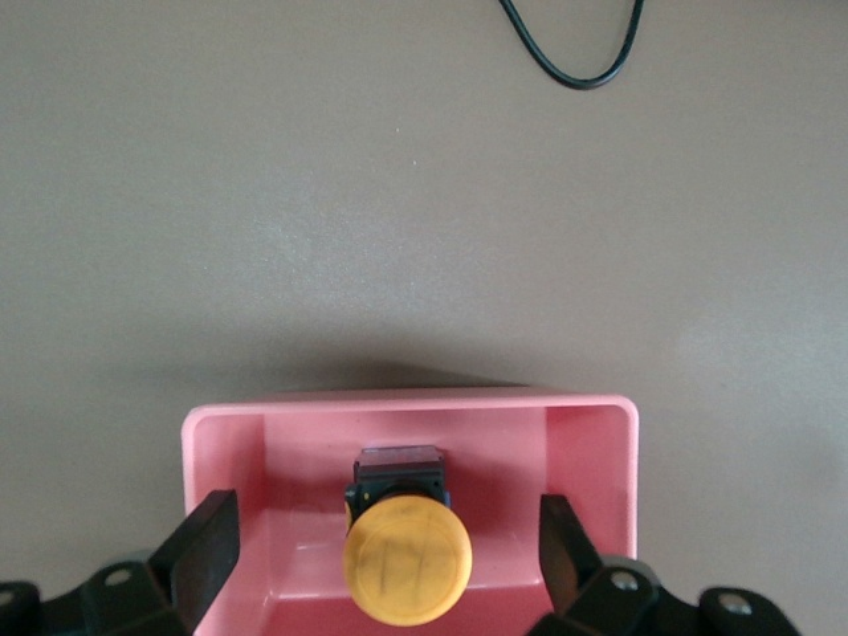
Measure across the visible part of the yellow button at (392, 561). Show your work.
Real span: about 3.8 cm
Edge pixels: (343, 561), (471, 561)
Span in pixels = 471 - 343 = 128 px
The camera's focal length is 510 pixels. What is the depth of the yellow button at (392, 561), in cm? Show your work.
Distance from the camera = focal length * real span / span in pixels = 510 * 3.8 / 128 = 15.1 cm
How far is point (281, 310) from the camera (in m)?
0.225
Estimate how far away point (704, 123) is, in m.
0.242
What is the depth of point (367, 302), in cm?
22.9
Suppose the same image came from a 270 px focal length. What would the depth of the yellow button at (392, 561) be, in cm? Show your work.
Distance from the camera = focal length * real span / span in pixels = 270 * 3.8 / 128 = 8.0 cm
